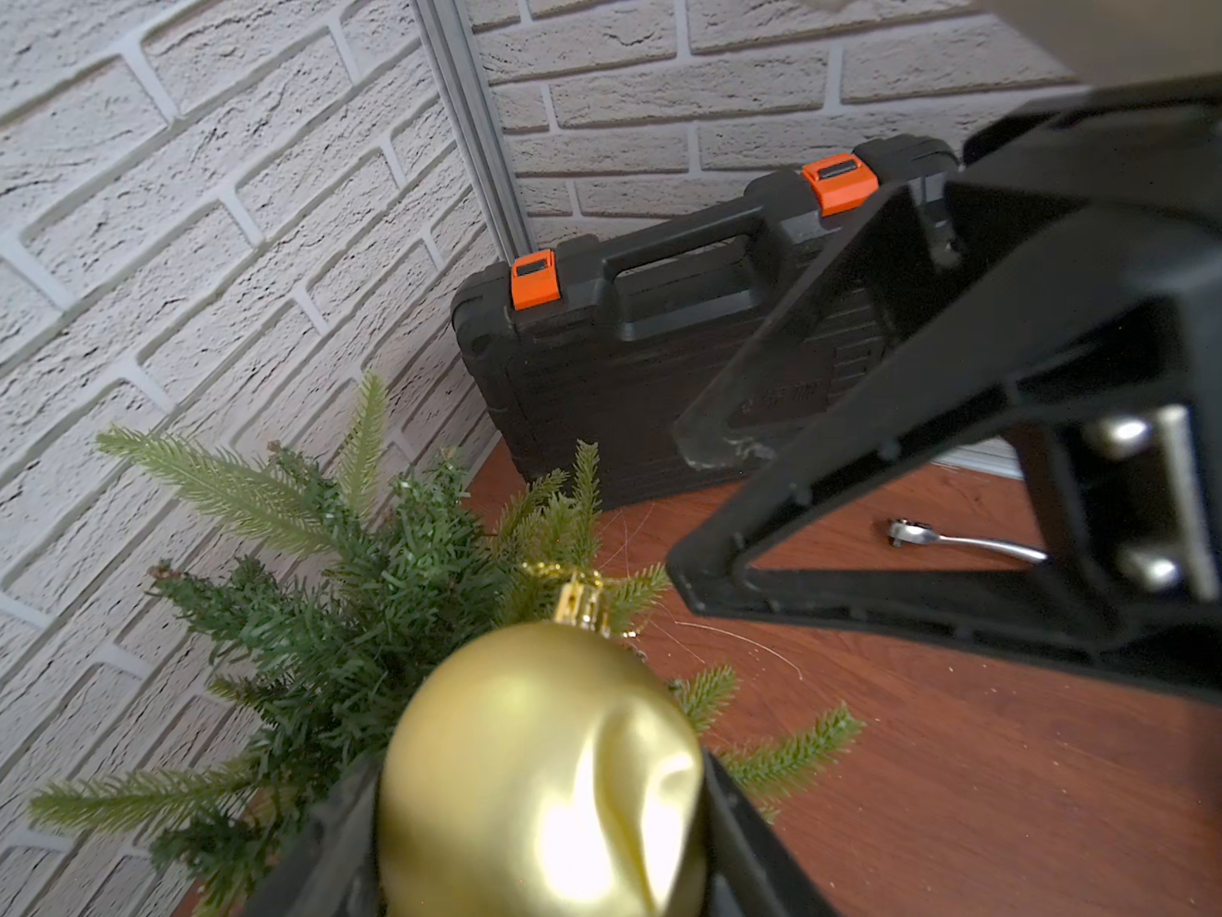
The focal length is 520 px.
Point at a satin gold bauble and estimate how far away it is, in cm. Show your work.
Pixel: (543, 774)
Edge pixels: (382, 772), (702, 772)
Size in pixels = 702 - 382 = 320 px
Actual size ≈ 4.9 cm
Depth = focal length × actual size / size in pixels = 520 × 4.9 / 320 = 8.0 cm
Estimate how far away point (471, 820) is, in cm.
7.2
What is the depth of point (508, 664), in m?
0.083
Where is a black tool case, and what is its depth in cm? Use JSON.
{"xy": [588, 367], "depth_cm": 46.3}
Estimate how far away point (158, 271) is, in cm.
38.4
